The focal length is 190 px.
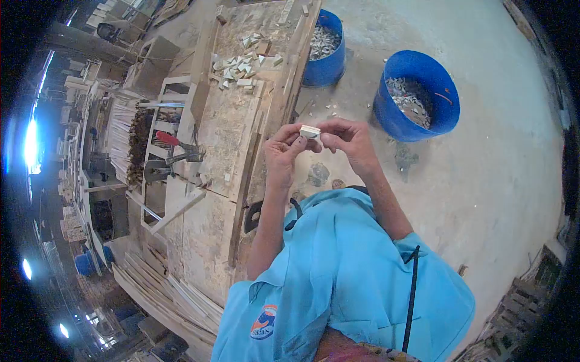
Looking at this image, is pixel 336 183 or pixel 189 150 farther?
pixel 336 183

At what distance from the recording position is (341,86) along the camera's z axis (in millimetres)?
1473

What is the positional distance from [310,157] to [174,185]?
3.653ft

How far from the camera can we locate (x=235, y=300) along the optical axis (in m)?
0.305

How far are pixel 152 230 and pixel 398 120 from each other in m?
1.975

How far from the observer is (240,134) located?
0.686m

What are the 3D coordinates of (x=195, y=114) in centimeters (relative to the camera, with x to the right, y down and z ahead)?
(-42.8, -26.0, 69.8)

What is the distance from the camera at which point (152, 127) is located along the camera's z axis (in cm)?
108.9

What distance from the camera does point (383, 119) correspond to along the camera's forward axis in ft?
4.441

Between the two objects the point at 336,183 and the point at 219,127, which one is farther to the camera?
the point at 336,183

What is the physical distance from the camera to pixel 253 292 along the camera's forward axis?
269mm

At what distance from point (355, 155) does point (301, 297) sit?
0.246m

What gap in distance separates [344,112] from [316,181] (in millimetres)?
603

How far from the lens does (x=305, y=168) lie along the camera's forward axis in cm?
154.4

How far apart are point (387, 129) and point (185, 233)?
1598mm

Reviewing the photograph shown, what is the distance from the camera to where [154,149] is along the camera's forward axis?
1117mm

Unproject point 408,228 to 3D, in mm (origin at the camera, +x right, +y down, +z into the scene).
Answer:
(271, 130, 365)

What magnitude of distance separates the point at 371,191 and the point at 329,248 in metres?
0.153

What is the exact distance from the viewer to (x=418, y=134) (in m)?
1.301

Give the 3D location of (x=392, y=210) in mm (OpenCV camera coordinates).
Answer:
(209, 78, 350)
